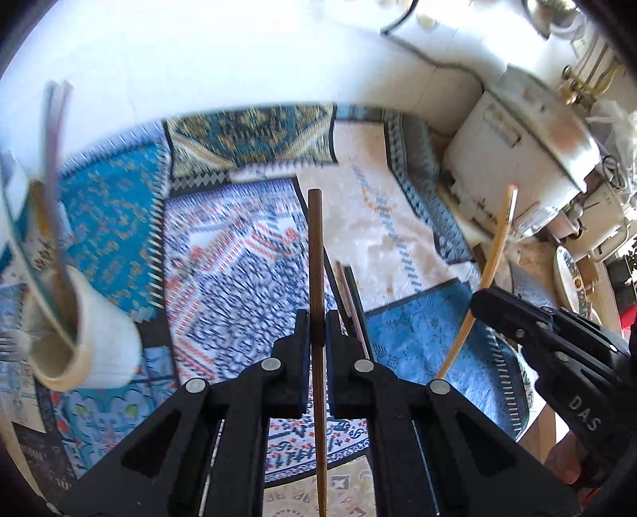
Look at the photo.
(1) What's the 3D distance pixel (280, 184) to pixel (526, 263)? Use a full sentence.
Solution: The distance from pixel (280, 184) to pixel (526, 263) is 0.449 m.
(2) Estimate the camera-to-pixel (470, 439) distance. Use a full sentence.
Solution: From where the picture was taken, pixel (470, 439) is about 0.045 m away.
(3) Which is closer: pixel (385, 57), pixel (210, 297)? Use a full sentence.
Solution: The nearer to the camera, of pixel (385, 57) and pixel (210, 297), is pixel (210, 297).
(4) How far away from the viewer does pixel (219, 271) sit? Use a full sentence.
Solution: In camera coordinates, pixel (219, 271) has a depth of 0.228 m.
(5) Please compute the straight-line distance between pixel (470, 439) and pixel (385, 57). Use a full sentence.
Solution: A straight line from pixel (470, 439) to pixel (385, 57) would be 0.391 m long.
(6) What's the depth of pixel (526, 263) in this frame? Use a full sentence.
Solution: Measured from the camera, pixel (526, 263) is 0.335 m away.
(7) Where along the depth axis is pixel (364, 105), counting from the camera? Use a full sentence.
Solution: In this image, the depth of pixel (364, 105) is roughly 0.323 m.
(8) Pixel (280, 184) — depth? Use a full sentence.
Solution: Relative to the camera, pixel (280, 184) sits at a depth of 0.297 m.
